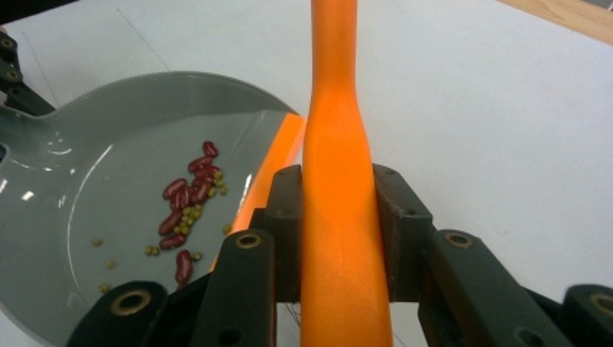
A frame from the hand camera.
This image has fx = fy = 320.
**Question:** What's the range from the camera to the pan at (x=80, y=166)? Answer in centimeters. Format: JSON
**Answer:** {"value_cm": 22.0}

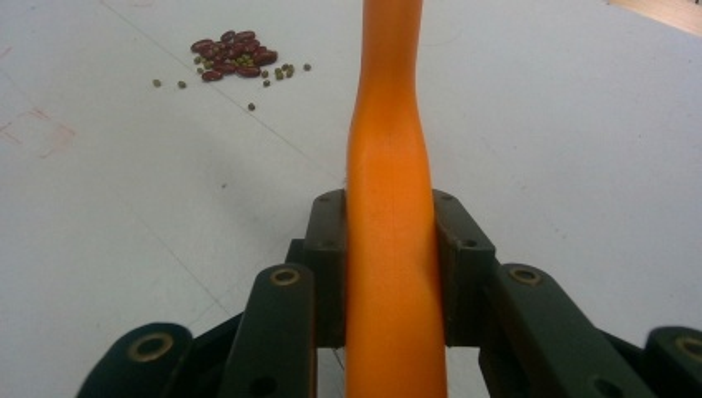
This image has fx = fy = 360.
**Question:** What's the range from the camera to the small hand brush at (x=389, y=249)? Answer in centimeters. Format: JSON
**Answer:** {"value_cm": 8.4}

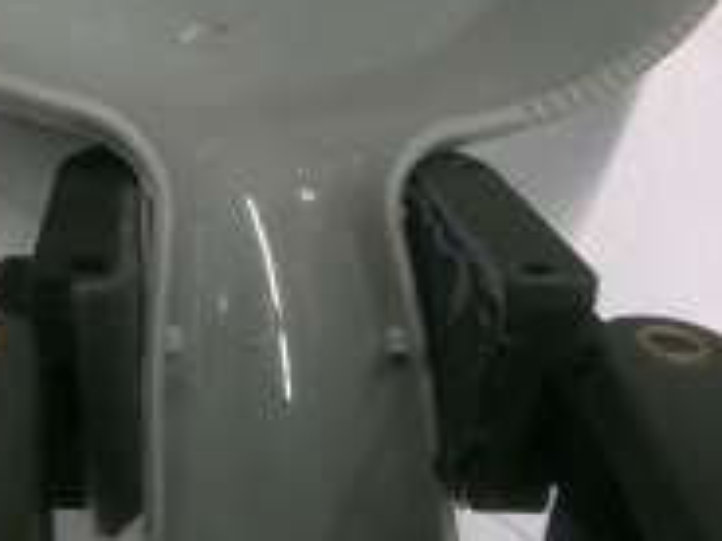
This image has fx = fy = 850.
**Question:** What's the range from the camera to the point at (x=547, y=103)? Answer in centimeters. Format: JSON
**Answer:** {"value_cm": 11.1}

